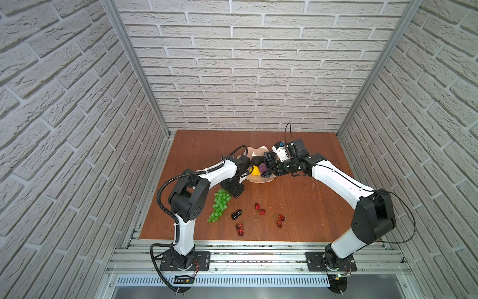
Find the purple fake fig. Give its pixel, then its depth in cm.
(263, 167), 100.1 cm
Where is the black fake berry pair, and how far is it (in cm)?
(234, 215), 86.0 cm
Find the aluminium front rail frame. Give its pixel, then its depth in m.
(232, 264), 0.748 m
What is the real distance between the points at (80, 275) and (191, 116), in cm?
88.6
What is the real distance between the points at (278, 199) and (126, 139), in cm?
79.4
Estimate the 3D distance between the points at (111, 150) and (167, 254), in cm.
49.3
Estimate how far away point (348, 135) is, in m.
1.194
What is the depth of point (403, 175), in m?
0.770
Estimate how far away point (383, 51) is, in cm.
86.1
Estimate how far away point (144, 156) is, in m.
0.996
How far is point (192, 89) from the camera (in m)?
1.034
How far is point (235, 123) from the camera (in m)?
1.230
